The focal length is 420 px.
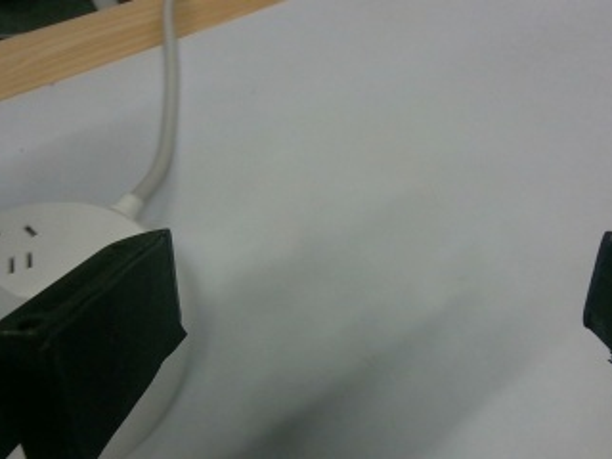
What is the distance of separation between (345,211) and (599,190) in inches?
5.61

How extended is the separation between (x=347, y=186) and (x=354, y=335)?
0.081 metres

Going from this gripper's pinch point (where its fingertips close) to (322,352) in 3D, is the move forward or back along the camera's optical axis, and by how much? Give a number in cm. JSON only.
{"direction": "forward", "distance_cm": 6.6}

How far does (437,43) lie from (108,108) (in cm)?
21.8

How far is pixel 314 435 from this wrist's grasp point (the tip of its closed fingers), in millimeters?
90

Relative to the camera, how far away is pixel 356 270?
0.648 feet

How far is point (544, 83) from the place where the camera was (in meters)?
0.260

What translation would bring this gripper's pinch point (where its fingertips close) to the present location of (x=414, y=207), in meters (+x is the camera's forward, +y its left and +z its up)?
(0.102, -0.037, 0.019)

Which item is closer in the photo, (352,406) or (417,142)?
(352,406)

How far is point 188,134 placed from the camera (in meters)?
0.246

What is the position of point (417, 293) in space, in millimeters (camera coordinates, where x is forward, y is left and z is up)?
(190, -52, -30)

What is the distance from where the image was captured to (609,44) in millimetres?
278

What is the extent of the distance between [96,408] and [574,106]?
0.292m

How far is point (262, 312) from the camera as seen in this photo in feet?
0.621

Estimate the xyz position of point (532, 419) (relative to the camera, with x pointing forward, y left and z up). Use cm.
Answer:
(16.0, -9.2, -7.7)

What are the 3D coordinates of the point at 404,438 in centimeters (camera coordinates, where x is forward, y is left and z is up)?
(16.0, -3.9, -8.2)

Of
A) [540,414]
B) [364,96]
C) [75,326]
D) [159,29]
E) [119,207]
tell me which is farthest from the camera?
[159,29]

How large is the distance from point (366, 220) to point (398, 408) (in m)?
0.090

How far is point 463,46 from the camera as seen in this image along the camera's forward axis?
11.03 inches

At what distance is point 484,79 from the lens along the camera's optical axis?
0.263 metres

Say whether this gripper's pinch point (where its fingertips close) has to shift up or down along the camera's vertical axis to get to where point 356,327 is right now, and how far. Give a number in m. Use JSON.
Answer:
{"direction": "down", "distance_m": 0.036}

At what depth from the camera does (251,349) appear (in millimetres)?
181

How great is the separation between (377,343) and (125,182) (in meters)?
0.155

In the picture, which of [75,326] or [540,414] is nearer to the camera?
[75,326]

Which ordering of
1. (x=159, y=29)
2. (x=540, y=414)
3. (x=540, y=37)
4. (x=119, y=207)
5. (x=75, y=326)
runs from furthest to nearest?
(x=159, y=29)
(x=540, y=37)
(x=119, y=207)
(x=540, y=414)
(x=75, y=326)

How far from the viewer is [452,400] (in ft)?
0.544

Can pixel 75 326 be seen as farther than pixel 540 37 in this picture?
No
